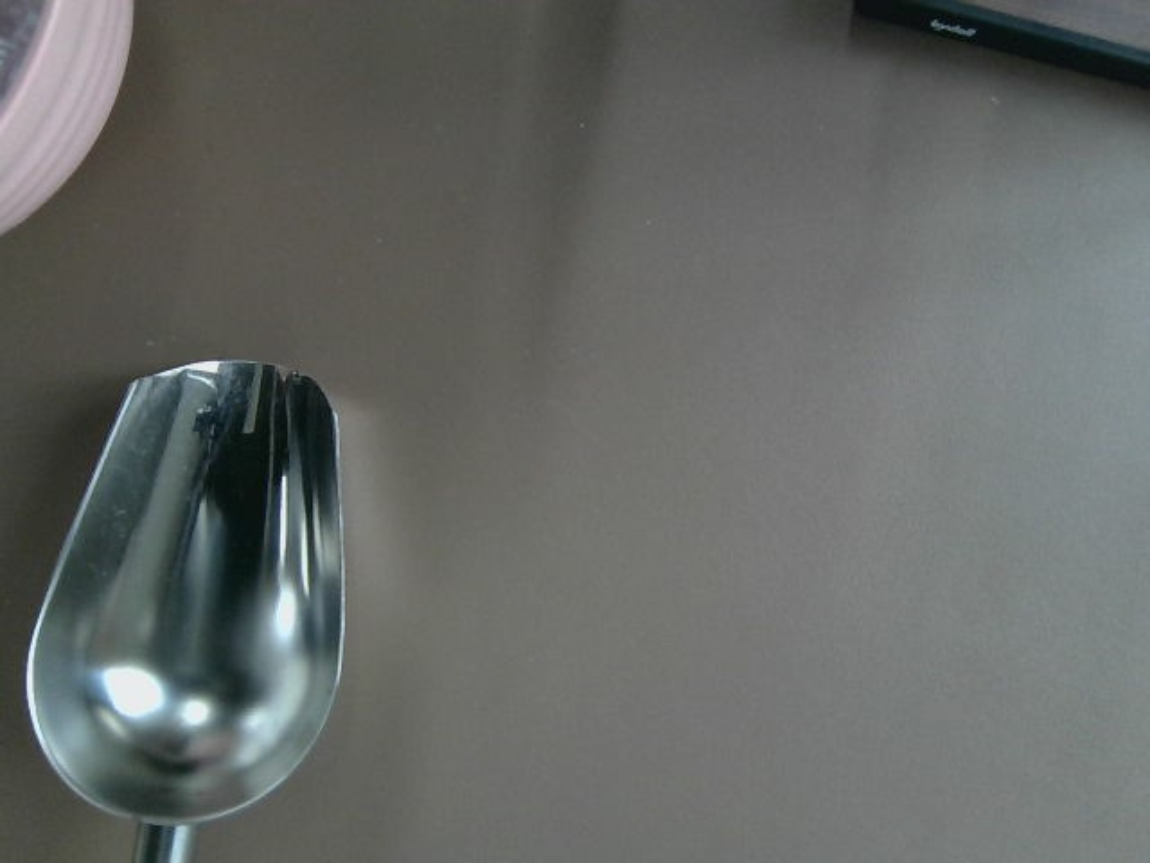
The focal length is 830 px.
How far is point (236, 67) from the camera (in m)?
0.29
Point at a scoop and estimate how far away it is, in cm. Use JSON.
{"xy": [185, 655], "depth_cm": 26.8}
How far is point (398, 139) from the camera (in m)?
0.29
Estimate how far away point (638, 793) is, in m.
0.31
